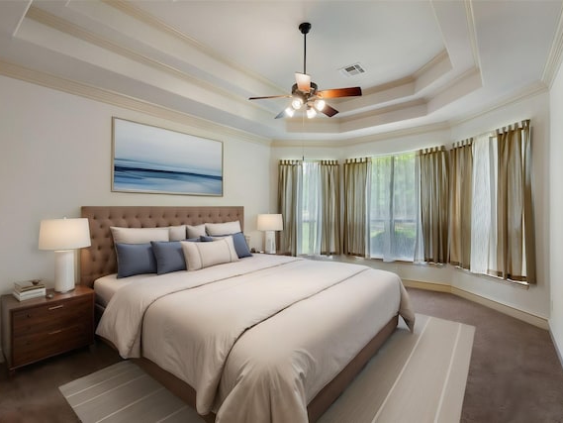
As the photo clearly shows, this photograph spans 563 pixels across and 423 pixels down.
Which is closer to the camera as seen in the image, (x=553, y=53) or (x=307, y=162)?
(x=553, y=53)

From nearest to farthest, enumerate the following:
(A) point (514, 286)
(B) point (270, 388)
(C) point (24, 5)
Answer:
(B) point (270, 388) < (C) point (24, 5) < (A) point (514, 286)

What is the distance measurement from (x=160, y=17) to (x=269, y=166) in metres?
3.14

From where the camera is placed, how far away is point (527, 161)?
3.31 meters

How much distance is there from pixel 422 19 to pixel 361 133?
8.07 ft

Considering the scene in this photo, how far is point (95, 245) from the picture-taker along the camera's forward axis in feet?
9.96

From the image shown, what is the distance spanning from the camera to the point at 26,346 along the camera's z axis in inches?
88.6

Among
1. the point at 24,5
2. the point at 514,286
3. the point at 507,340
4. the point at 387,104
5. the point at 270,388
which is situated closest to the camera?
the point at 270,388

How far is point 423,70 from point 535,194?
6.44 ft

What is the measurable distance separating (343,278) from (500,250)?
2.28 metres

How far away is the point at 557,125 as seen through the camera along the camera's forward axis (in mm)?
2705

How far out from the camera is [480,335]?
3042mm

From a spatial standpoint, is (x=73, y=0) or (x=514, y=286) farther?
(x=514, y=286)

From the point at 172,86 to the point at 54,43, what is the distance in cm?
109

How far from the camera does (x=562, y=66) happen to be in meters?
2.49

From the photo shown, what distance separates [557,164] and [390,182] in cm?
247

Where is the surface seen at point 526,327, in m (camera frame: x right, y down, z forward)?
(2.72, 1.29, 3.22)

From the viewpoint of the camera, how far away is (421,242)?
476cm

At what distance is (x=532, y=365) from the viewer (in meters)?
2.48

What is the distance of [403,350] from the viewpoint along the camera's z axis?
107 inches

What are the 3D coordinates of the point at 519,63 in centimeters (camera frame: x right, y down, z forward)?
(228, -141, 277)

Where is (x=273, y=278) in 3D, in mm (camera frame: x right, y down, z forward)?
(-79, 646, 2729)

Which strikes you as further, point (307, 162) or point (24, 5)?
point (307, 162)
